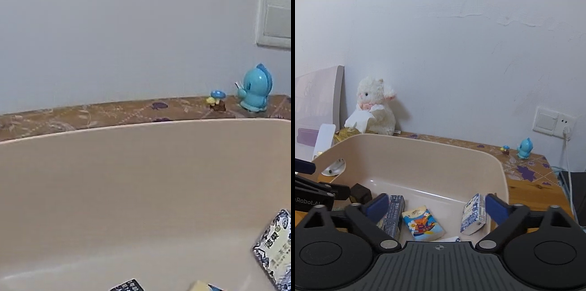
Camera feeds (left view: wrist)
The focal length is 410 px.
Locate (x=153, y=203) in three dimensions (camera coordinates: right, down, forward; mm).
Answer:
(7, 44, 318)

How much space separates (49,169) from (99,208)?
5.1 cm

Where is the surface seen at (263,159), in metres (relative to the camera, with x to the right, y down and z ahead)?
(0.098, 0.009, 0.331)

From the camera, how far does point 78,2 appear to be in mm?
530

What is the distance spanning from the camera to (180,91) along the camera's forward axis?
64.6cm

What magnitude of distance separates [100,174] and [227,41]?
419 mm

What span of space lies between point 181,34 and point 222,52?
0.08m

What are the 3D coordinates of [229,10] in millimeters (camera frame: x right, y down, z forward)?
(137, -208, 607)

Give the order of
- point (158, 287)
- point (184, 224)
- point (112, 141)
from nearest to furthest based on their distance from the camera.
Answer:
point (112, 141) → point (158, 287) → point (184, 224)

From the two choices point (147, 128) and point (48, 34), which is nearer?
point (147, 128)

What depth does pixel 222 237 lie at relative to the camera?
1.158 feet

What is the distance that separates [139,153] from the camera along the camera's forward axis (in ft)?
0.97

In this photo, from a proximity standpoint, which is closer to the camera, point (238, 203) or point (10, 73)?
point (238, 203)

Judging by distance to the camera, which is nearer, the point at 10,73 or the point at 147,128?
the point at 147,128

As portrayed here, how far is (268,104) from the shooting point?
656 mm

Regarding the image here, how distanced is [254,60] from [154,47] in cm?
18.0

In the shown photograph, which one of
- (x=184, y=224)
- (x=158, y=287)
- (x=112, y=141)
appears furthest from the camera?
(x=184, y=224)

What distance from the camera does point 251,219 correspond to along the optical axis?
35.3 centimetres

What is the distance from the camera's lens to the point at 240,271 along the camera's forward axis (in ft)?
1.09

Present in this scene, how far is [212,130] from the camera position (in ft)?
1.01

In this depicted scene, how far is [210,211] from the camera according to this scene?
1.109ft

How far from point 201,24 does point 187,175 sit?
35.7 cm

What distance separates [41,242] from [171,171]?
0.373 ft
